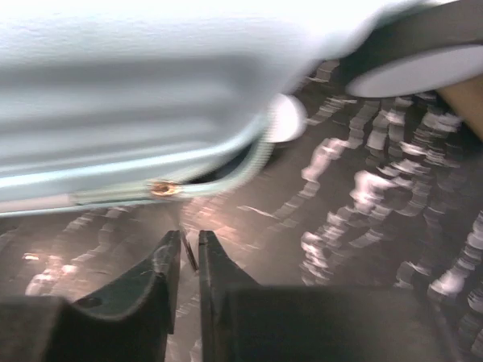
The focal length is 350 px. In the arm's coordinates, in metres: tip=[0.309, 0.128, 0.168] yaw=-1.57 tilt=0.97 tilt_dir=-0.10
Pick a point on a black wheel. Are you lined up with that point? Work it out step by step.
Black wheel: at (394, 56)
Going straight down, the gripper lands at: (167, 234)
Offset right in the image ≈ 0.058 m
Offset up in the image ≈ 0.057 m
Image right, in the arm's axes = (cos(yaw), sin(yaw)) = (cos(-1.57), sin(-1.57)) = (0.001, -1.000)
Image up, in the arm's axes = (-sin(yaw), cos(yaw)) = (1.000, 0.001)
Move = offset right × image right + offset up × image up = 0.058 × (0.001, -1.000) + 0.057 × (1.000, 0.001) = (0.057, -0.058) m
Target = tip + move = (0.309, 0.128) + (0.057, -0.058) = (0.366, 0.070) m
Length of the move = √(0.057² + (-0.058)²) = 0.081 m
Lined up (within 0.02 m)? 0.081 ≥ 0.02, so no
